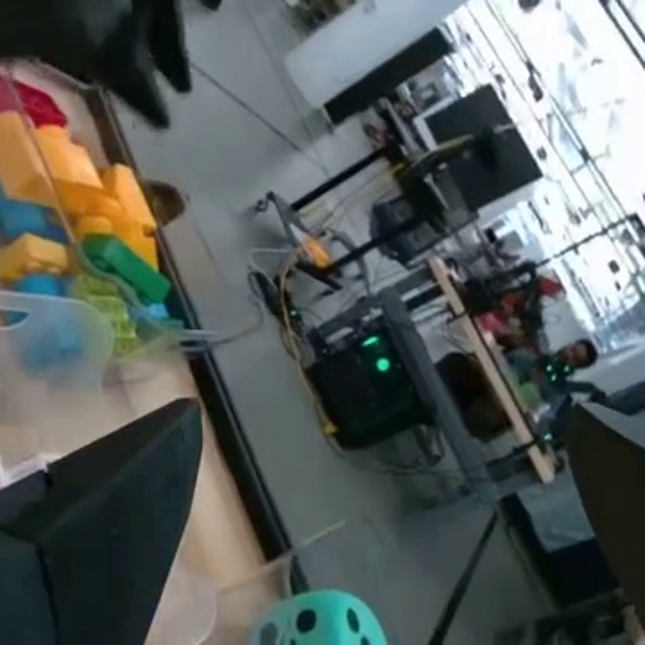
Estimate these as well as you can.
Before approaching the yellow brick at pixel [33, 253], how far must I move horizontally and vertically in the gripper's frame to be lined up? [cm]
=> It's 21.5 cm left and 3.7 cm down.
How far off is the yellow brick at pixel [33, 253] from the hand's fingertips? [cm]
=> 36.3 cm away.
